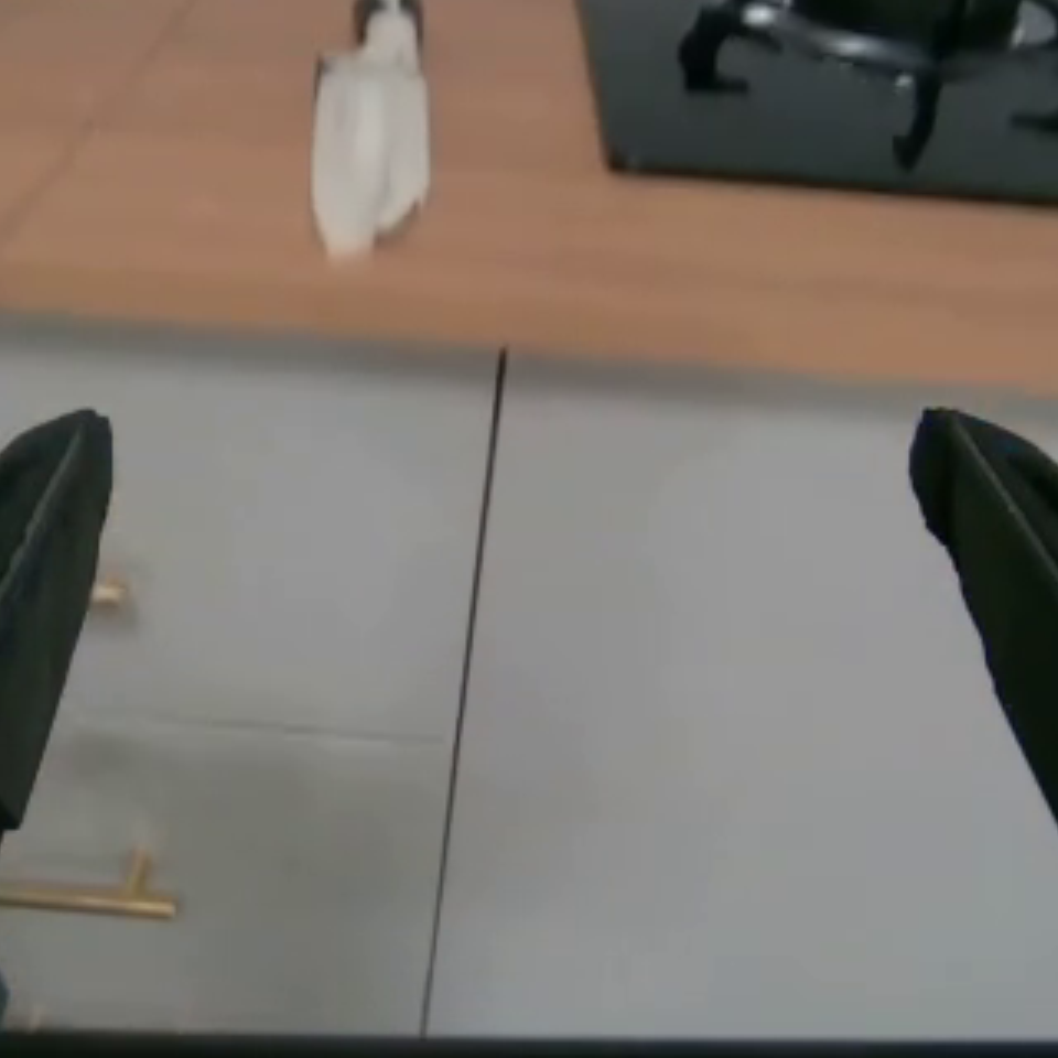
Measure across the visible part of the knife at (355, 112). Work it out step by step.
True size ≈ 4.0 cm
Opposite edges: (315, 112), (428, 112)
Apparent size = 428 - 315 = 113 px
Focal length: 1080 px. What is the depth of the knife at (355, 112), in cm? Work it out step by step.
Depth = focal length * true size / apparent size = 1080 * 4.0 / 113 = 38.2 cm
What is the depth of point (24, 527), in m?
0.102
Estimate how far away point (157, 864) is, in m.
0.620
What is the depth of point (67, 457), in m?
0.112
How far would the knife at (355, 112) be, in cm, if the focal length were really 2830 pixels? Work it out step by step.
Depth = focal length * true size / apparent size = 2830 * 4.0 / 113 = 100.2 cm
